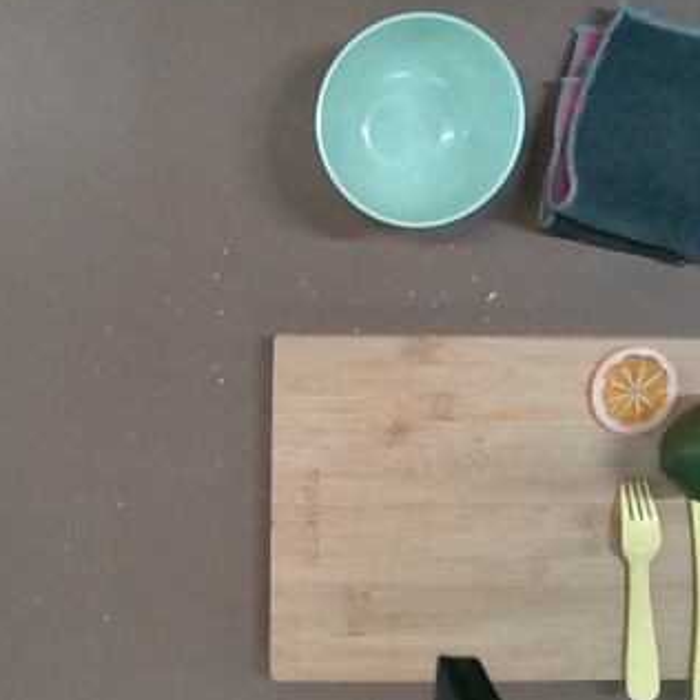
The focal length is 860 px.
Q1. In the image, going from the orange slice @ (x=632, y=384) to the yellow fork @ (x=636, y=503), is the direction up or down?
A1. Down.

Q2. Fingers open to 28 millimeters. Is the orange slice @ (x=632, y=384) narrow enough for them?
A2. No.

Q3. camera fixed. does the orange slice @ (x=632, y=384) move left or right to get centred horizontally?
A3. Left.

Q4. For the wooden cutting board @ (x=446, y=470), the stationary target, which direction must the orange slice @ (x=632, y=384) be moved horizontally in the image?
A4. Left.

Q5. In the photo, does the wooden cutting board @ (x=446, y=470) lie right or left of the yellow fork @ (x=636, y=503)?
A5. Left.

